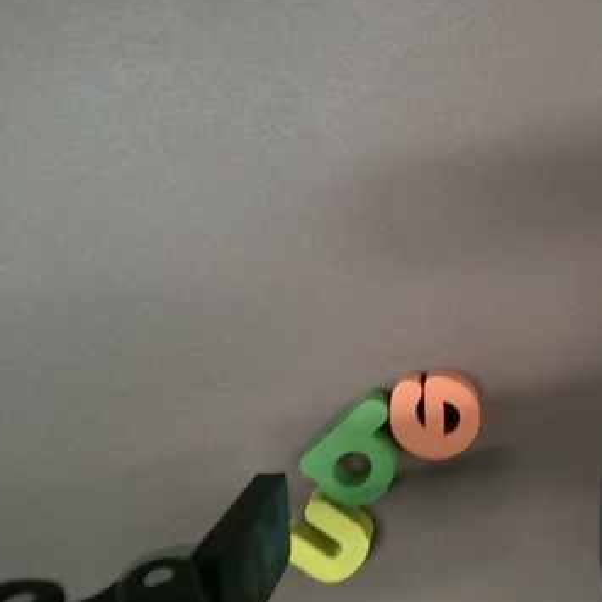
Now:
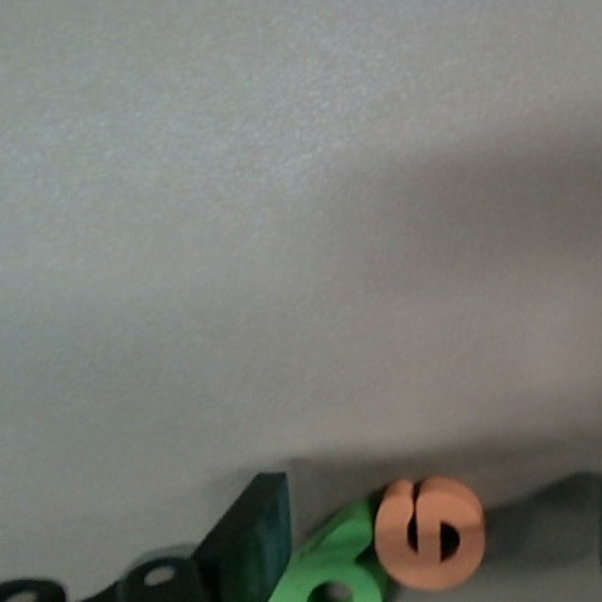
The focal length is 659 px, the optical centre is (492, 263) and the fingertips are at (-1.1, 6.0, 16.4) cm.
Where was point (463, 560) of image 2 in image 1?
[463, 433]
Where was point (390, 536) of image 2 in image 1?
[402, 414]
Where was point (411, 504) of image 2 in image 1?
[419, 387]
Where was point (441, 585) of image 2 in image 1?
[445, 454]
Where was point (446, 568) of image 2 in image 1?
[449, 440]
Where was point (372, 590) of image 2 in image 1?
[386, 460]
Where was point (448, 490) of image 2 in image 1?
[449, 377]
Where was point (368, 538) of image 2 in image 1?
[384, 416]
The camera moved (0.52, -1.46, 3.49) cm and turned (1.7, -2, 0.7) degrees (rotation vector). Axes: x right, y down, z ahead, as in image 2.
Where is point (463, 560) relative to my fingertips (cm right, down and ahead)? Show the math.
In image 1: (463, 433)
Lens distortion: small
Without the rotation = (463, 433) rotated by (-1.7, 2, -0.7) degrees = (488, 454)
Parallax in y = 454 - 560 = -106 px
Pixels from centre = 454 - 263 = 191 px
Depth = (focal length · move down - pixels from centre · move ahead) / parallax = (659 · (-1.46) - 191 · 3.49) / (-106) = (-962.14 - 666.59) / (-106) = -1628.73 / (-106) = 15.4 cm
Right of the camera = (x - centre x) · depth / focal length = (463 - 492) · 15.4 / 659 = -0.7 cm
Down from the camera = (y - centre y) · depth / focal length = (560 - 263) · 15.4 / 659 = 6.9 cm
Offset = (right, down, depth) - fingertips = (-0.7, 6.9, 15.4) - (-1.1, 6.0, 16.4) = (0.4, 0.9, -1.0) cm
Between the fingers? yes
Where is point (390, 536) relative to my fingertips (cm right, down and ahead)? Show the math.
In image 1: (402, 414)
Lens distortion: small
Without the rotation = (402, 414) rotated by (-1.7, 2, -0.7) degrees = (427, 435)
Parallax in y = 435 - 536 = -101 px
Pixels from centre = 435 - 263 = 172 px
Depth = (focal length · move down - pixels from centre · move ahead) / parallax = (659 · (-1.46) - 172 · 3.49) / (-101) = (-962.14 - 600.28) / (-101) = -1562.42 / (-101) = 15.5 cm
Right of the camera = (x - centre x) · depth / focal length = (390 - 492) · 15.5 / 659 = -2.4 cm
Down from the camera = (y - centre y) · depth / focal length = (536 - 263) · 15.5 / 659 = 6.4 cm
Offset = (right, down, depth) - fingertips = (-2.4, 6.4, 15.5) - (-1.1, 6.0, 16.4) = (-1.3, 0.4, -0.9) cm
Between the fingers? yes
